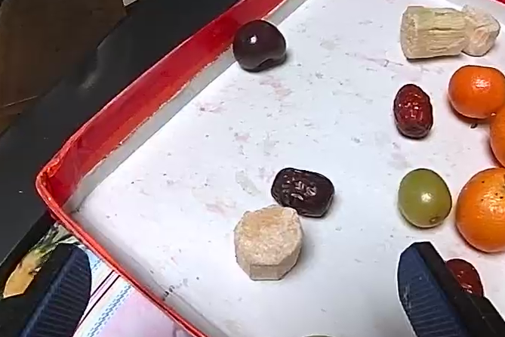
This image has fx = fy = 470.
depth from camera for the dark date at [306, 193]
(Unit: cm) 19 centimeters.
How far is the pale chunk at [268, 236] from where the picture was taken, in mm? 169 millimeters.
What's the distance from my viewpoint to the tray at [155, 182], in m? 0.22 meters.
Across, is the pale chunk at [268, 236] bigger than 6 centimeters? No.
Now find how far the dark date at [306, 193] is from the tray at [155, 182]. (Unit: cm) 7 centimeters.
